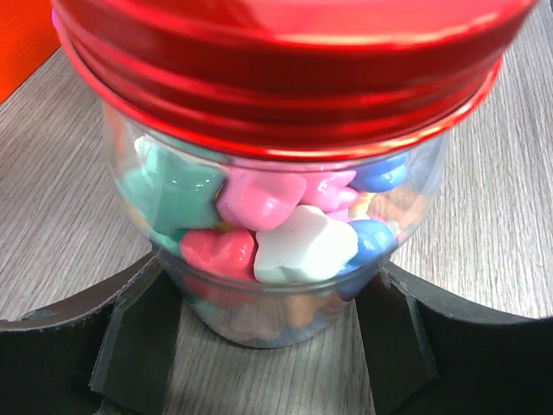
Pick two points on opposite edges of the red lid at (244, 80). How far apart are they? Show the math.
True span ≈ 7.2 cm
Edges: (85, 80), (492, 80)
Span in the image = 492 - 85 = 407 px
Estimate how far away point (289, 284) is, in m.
0.074
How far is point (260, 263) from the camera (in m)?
0.073
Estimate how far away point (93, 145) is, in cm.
18.3
